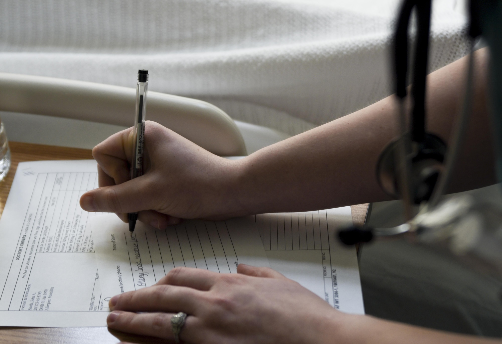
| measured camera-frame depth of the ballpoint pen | 534 mm. |
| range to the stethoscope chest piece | 392 mm. |
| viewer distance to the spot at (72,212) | 568 mm. |
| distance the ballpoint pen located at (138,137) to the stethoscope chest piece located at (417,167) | 239 mm. |
